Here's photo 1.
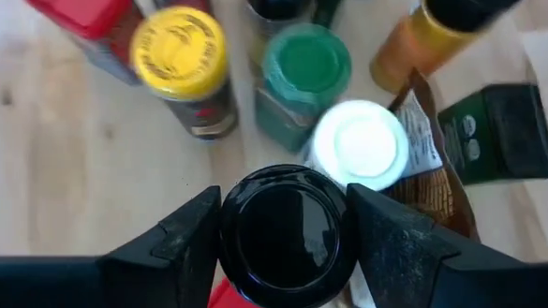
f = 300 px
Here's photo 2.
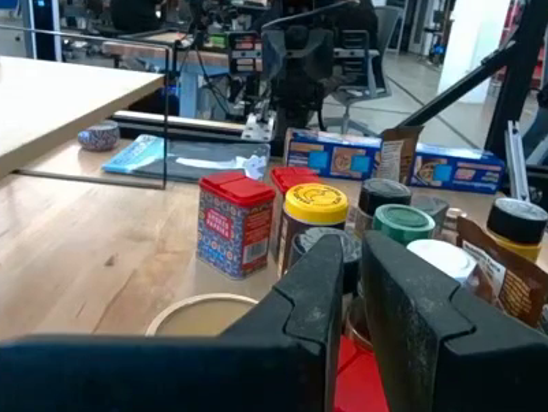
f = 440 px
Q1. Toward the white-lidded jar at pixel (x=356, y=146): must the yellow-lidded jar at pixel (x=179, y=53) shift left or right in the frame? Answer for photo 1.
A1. Right

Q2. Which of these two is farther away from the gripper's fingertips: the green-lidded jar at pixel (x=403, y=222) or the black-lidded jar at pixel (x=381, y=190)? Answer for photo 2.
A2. The black-lidded jar

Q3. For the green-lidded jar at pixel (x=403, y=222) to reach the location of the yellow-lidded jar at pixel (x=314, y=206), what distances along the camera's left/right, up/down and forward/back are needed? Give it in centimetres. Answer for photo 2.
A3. 6.3 centimetres to the left / 1.1 centimetres up / 0.6 centimetres forward

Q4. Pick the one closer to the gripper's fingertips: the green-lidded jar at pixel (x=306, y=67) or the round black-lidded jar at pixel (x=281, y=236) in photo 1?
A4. The round black-lidded jar

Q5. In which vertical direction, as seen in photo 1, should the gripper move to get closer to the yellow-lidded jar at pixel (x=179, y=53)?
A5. Up

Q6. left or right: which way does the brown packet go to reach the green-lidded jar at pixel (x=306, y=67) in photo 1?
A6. Left

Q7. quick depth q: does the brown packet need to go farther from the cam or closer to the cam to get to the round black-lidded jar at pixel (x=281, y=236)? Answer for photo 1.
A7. Closer

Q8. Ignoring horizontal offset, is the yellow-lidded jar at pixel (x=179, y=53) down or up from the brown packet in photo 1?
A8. Up

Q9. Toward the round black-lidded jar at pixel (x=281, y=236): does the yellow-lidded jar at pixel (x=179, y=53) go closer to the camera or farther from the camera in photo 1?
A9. Closer

